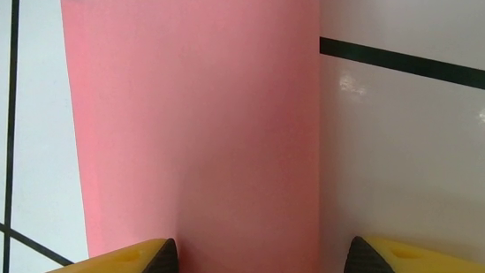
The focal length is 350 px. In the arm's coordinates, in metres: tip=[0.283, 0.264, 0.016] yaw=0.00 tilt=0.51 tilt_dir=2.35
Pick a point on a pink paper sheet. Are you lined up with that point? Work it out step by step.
Pink paper sheet: pixel (191, 12)
Spot straight below the gripper: (266, 255)
Gap right in the picture ≈ -0.021 m
Gap up in the picture ≈ 0.065 m
Picture right, in the arm's axes = (cos(yaw), sin(yaw)) = (cos(0.00), sin(0.00)) = (1.000, 0.000)
Picture up, in the arm's axes = (-sin(yaw), cos(yaw)) = (0.000, 1.000)
Move = gap right × picture right + gap up × picture up = -0.021 × (1.000, 0.000) + 0.065 × (0.000, 1.000) = (-0.021, 0.065) m
Target = tip + move = (0.283, 0.264) + (-0.021, 0.065) = (0.262, 0.329) m
Length of the move = √((-0.021)² + 0.065²) = 0.068 m
Lined up (within 0.02 m)? 0.068 ≥ 0.02, so no
